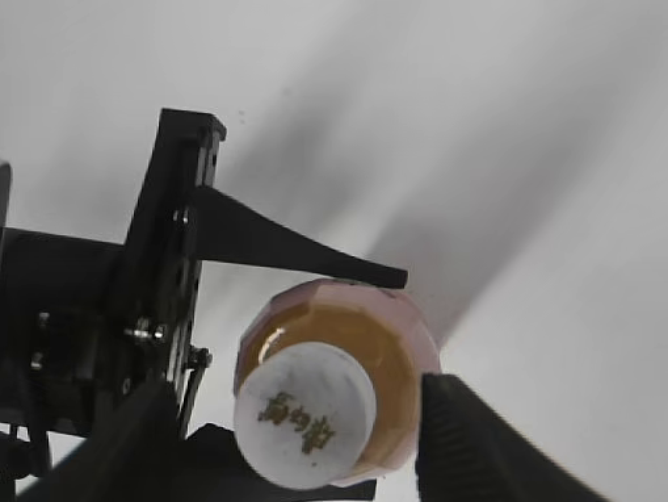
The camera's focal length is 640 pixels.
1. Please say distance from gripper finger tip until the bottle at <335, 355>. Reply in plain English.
From the end effector fingertips to the bottle at <335, 355> it is 1.0 inches.
